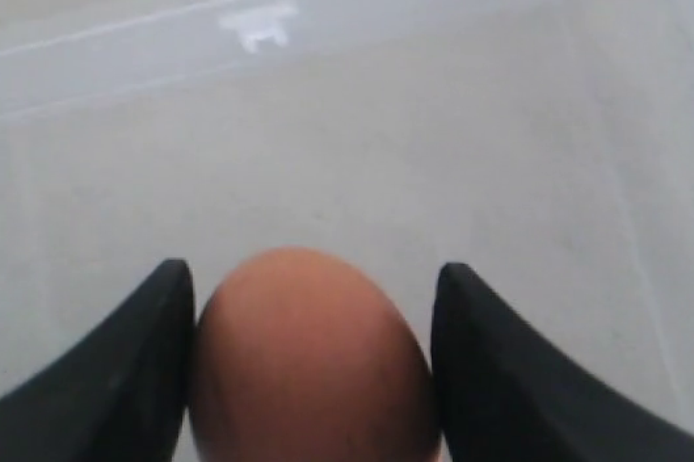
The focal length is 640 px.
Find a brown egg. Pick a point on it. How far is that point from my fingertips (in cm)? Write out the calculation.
Where the fingertips would meet: pixel (316, 308), depth ≈ 12.0 cm
Brown egg: pixel (311, 382), depth ≈ 9.6 cm
Forward = object depth - fingertip depth = 9.6 - 12.0 = -2.4 cm
Right of the fingertips ≈ -0.1 cm
Down from the fingertips ≈ 0.4 cm
Distance = sqrt(forward^2 + right^2 + down^2) = sqrt((-2.4)^2 + (-0.1)^2 + 0.4^2) = 2.4 cm
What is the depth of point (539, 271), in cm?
24.2
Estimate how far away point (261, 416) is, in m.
0.095
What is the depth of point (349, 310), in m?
0.104
